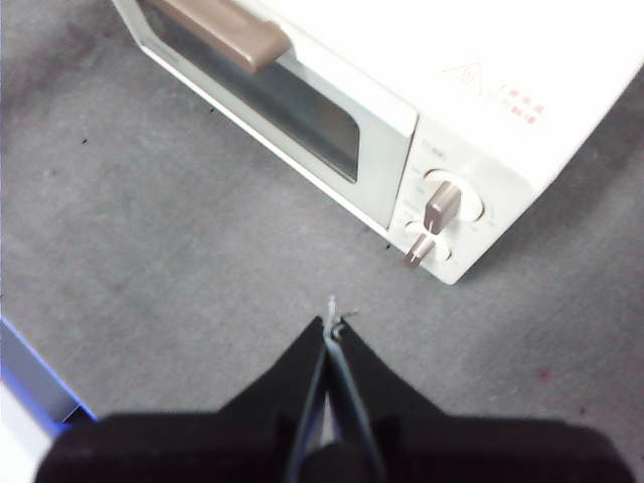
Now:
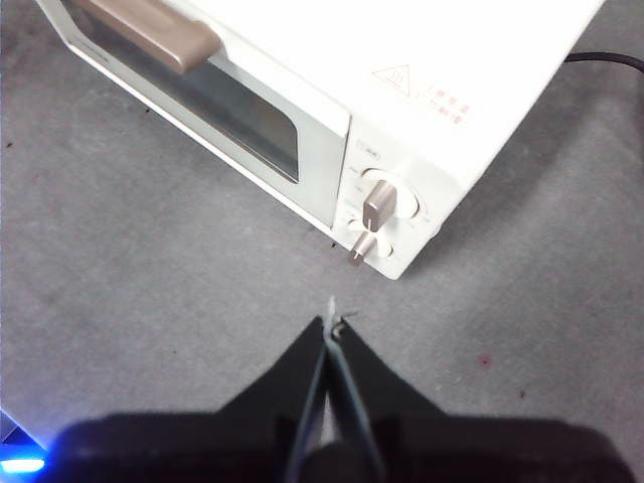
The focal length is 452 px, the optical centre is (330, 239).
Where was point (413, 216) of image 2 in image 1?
[476, 220]
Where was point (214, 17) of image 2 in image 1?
[286, 18]
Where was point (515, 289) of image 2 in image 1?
[579, 300]
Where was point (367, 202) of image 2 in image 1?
[430, 204]
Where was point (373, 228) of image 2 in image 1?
[435, 231]
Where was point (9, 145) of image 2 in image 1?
[84, 141]
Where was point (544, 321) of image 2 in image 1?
[610, 335]
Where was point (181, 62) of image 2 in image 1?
[252, 62]
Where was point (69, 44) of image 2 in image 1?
[142, 46]
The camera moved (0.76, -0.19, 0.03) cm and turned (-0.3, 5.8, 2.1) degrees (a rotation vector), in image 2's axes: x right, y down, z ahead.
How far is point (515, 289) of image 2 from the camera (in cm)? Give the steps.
Same point in image 1: (579, 300)
Lens distortion: small
Without the rotation = (579, 300) rotated by (0.3, -5.8, -2.1) degrees = (524, 287)
Disparity in x = 524 − 515 = 9 px, too small to triangulate
Estimated depth ≈ 39.4 cm
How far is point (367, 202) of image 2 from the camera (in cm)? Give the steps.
Same point in image 1: (430, 204)
Lens distortion: small
Without the rotation = (430, 204) rotated by (0.3, -5.8, -2.1) degrees = (382, 199)
Disparity in x = 382 − 367 = 15 px
Pixels from centre = 382 − 330 = 52 px
Depth = (focal length × move right − pixels from centre × move ahead) / disparity = (452 × 0.76 − 52 × 0.03) / 15 = (343.52 − 1.56) / 15 = 341.96 / 15 = 22.8 cm
